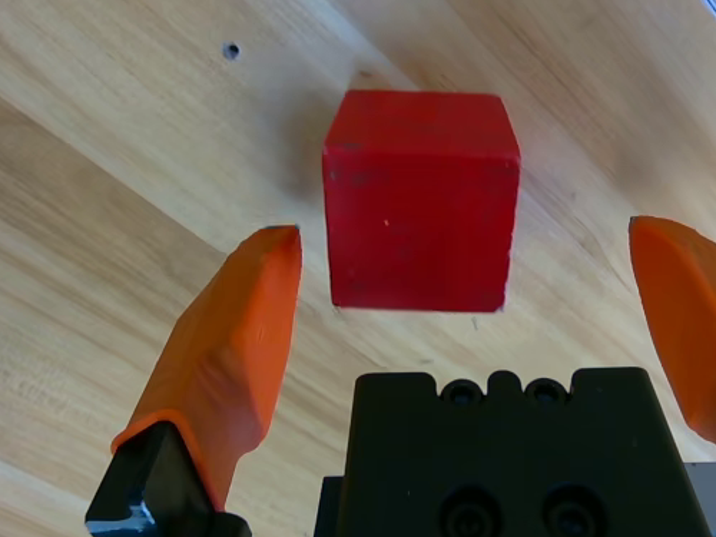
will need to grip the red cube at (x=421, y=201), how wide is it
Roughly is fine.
4 centimeters

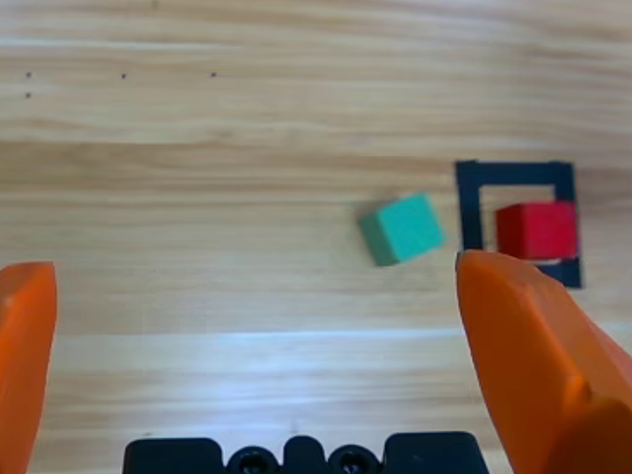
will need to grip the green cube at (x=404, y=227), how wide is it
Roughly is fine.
5 centimeters

